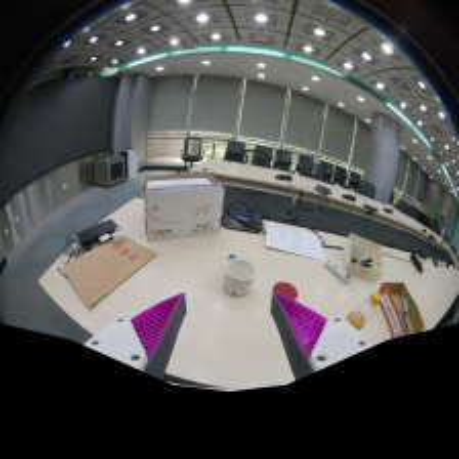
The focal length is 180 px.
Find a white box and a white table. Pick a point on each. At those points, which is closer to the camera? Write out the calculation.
White box: at (183, 205), depth ≈ 66.4 cm
White table: at (216, 328), depth ≈ 41.3 cm
Depths: 41.3 < 66.4
Closer to the camera: white table
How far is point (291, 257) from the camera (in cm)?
72.9
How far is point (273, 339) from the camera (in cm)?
39.7
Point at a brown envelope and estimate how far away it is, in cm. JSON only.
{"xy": [111, 267], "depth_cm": 52.0}
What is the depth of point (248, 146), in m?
4.817
